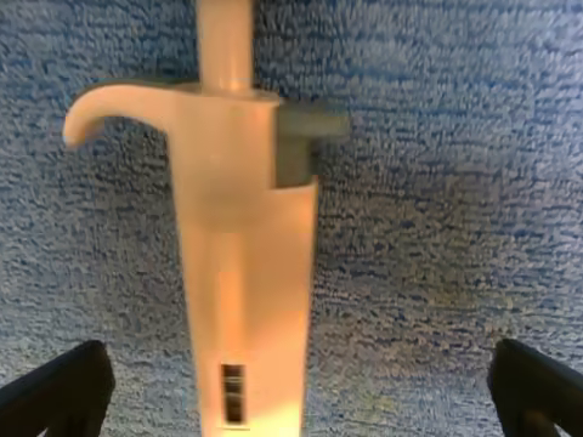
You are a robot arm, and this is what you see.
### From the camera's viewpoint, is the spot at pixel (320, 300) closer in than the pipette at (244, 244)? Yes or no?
No

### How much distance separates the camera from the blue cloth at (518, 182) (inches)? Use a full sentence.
From the lens, the blue cloth at (518, 182) is about 3.9 inches away.

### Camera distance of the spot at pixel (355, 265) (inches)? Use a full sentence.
Seen from the camera, the spot at pixel (355, 265) lies at a depth of 4.5 inches.

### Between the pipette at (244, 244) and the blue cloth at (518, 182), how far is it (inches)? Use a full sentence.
A straight line from the blue cloth at (518, 182) to the pipette at (244, 244) would be 2.8 inches long.

